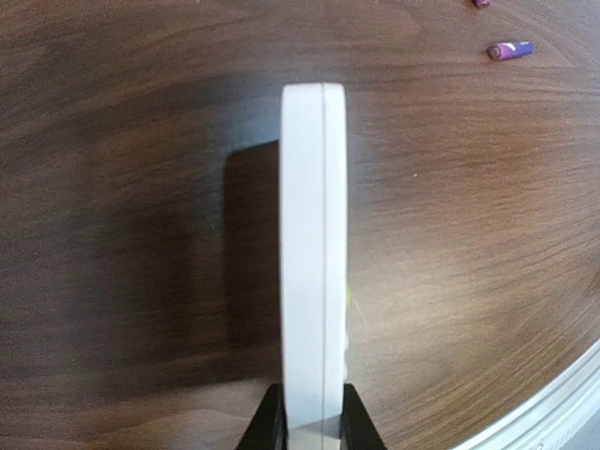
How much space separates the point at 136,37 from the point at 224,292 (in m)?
0.119

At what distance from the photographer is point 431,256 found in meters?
0.150

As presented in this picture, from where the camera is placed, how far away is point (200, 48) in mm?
114

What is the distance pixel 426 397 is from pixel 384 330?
58 mm

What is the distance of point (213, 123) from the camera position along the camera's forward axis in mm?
119

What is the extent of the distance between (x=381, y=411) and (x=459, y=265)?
3.52 inches

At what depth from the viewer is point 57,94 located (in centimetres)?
9.9

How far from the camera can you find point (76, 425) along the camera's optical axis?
0.360 feet

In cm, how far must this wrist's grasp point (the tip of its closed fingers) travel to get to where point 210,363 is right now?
5.5

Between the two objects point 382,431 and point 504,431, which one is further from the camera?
point 504,431

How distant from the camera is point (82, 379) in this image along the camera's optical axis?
11.1cm

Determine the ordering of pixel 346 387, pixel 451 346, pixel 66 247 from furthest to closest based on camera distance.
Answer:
1. pixel 451 346
2. pixel 66 247
3. pixel 346 387

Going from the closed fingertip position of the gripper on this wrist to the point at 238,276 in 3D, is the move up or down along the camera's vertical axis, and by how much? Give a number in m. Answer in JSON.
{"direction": "up", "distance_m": 0.036}

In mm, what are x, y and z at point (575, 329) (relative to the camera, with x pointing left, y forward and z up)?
(-236, 201, -84)

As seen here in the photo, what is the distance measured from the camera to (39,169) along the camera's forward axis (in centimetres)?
10.0

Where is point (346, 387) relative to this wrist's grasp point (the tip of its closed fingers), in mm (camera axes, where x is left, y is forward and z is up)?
(-10, -7, 7)

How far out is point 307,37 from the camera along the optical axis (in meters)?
0.125

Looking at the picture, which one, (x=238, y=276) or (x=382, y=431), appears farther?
(x=382, y=431)

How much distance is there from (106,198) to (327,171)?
0.312 feet

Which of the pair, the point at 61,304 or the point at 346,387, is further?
the point at 61,304

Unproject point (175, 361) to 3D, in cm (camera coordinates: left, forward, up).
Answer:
(5.8, 12.2, -5.5)

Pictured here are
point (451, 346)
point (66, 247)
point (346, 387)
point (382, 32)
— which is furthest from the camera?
point (451, 346)

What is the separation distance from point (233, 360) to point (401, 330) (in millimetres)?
82

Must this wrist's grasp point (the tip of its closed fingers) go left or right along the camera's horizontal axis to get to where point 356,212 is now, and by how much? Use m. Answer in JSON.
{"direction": "right", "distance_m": 0.020}

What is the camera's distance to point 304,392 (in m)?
0.074

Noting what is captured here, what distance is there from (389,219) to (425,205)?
21mm

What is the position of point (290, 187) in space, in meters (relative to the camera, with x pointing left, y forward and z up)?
(0.004, 0.071, 0.011)
